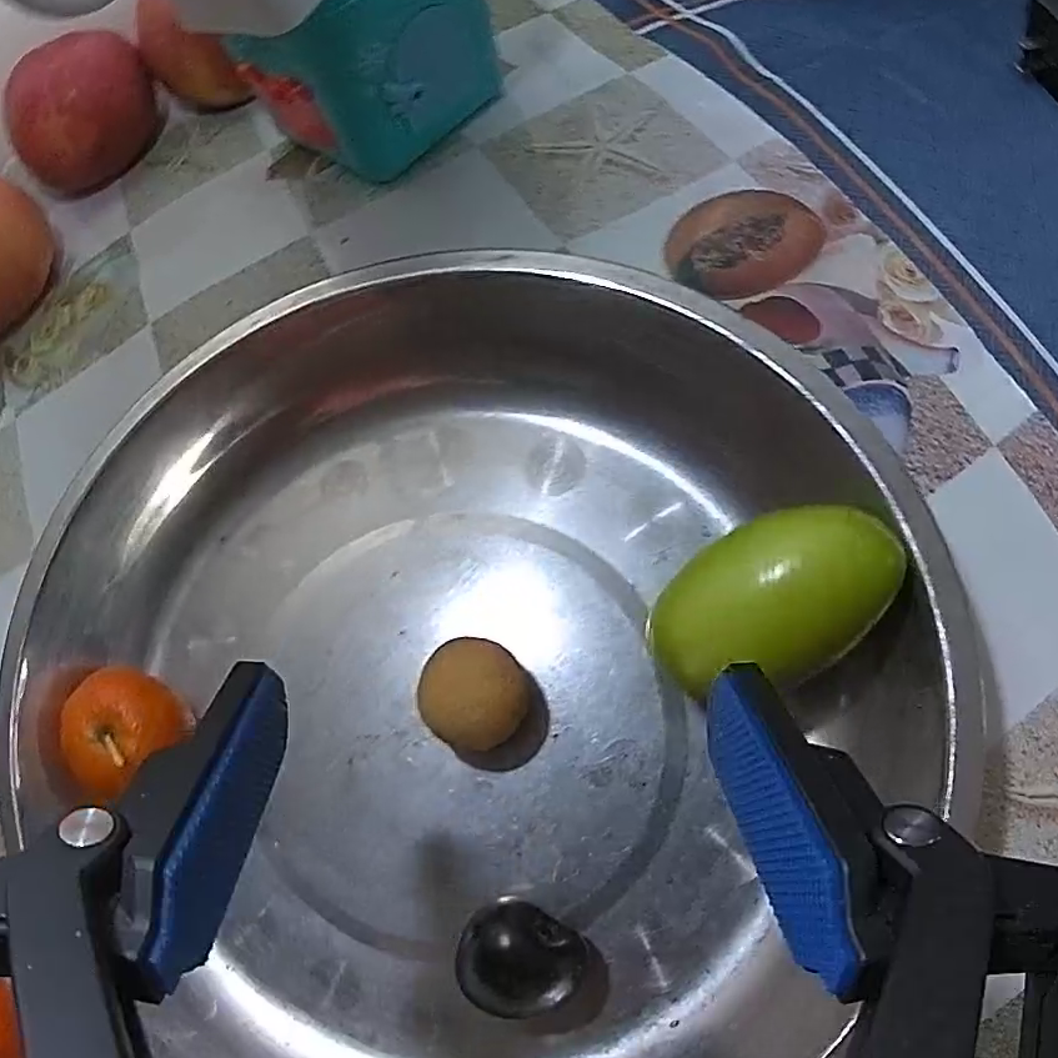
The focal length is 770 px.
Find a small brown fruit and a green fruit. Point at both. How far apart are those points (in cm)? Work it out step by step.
Small brown fruit: pixel (474, 692), depth ≈ 15.7 cm
Green fruit: pixel (775, 601), depth ≈ 13.9 cm
Offset across the image ≈ 6.2 cm
Depth offset = 15.7 − 13.9 = 1.8 cm
Straight-line distance = √(offset across the image² + depth offset²) = √(6.2² + 1.8²) = 6.5 cm
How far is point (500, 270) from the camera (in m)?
0.185
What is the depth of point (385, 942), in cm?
15.6
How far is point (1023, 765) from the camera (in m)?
0.140
